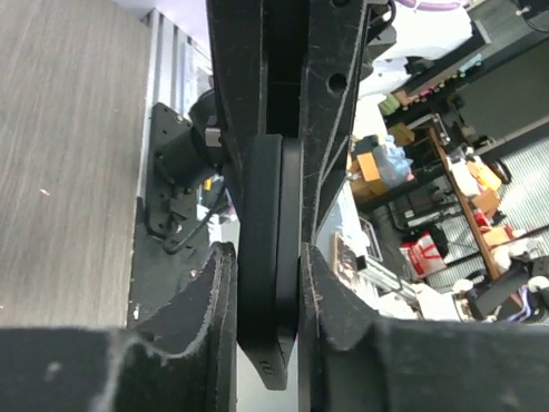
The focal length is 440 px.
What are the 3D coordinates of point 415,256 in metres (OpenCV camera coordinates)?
(1.264, 0.452, 3.904)

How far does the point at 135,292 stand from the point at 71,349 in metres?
0.41

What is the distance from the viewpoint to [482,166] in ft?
9.69

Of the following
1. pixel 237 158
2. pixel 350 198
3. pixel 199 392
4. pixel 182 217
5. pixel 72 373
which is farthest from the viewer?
pixel 350 198

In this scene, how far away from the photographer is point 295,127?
8.04 inches

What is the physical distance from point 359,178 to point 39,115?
3.17m

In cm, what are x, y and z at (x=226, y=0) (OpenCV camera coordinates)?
(-1.9, -8.0, 16.9)

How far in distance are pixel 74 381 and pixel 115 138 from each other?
49.4 cm

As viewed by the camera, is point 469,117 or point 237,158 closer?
point 237,158

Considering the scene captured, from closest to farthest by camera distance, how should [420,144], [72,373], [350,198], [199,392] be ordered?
[72,373] < [199,392] < [350,198] < [420,144]

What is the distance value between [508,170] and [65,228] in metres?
4.30

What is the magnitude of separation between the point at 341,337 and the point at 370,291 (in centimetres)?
84.5

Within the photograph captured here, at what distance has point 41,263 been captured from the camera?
36.0cm

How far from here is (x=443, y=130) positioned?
302.5 centimetres

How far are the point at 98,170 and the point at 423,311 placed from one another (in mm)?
819

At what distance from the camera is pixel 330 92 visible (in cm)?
17.6

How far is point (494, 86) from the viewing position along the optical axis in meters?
4.36

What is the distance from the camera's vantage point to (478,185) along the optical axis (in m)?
2.83

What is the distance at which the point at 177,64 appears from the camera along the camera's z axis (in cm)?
67.1

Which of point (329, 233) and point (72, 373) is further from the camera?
point (329, 233)

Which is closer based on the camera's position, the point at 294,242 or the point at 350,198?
the point at 294,242

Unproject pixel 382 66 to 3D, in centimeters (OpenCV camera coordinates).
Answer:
(12.3, -15.9, 49.1)

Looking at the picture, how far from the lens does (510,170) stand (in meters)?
4.07
